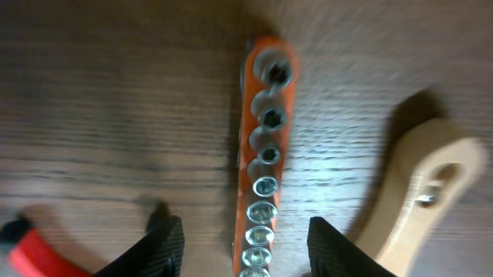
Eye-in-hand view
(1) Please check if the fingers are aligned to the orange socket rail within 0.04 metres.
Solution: No.
